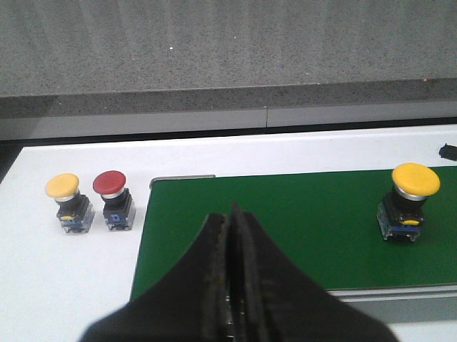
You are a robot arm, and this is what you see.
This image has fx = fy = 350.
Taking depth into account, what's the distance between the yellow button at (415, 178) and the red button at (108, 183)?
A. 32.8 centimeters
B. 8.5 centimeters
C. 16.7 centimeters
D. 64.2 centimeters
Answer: A. 32.8 centimeters
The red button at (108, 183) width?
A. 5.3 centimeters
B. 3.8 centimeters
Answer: B. 3.8 centimeters
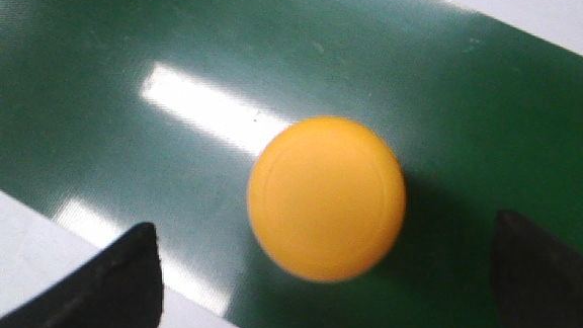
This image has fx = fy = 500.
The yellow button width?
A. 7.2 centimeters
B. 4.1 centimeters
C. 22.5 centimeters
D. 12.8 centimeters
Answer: B. 4.1 centimeters
